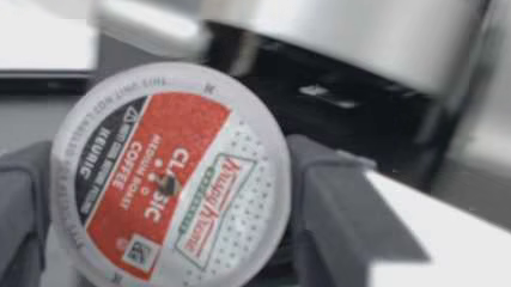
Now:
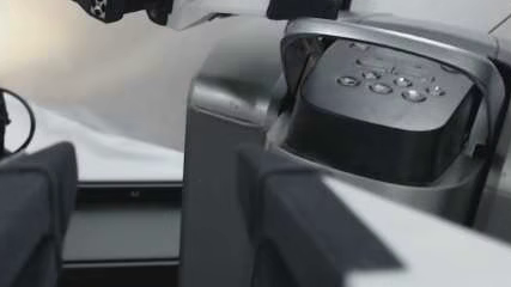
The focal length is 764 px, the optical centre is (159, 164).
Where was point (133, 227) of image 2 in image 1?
[48, 126]
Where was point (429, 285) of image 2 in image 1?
on the gripper
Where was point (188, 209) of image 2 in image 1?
hidden
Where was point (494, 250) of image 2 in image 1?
on the gripper
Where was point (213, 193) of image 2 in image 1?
hidden
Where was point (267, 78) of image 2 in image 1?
out of view
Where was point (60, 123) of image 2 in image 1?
out of view
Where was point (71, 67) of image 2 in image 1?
out of view
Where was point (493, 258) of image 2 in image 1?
on the gripper
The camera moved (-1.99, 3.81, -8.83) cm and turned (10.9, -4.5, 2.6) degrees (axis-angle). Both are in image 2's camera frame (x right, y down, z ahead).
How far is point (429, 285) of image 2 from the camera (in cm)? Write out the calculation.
Same point in image 1: it moves with the camera, so can't triangulate
Estimated depth ≈ 6.7 cm
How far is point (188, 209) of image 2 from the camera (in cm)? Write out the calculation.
Same point in image 1: hidden, so can't triangulate
Estimated depth ≈ 48.3 cm
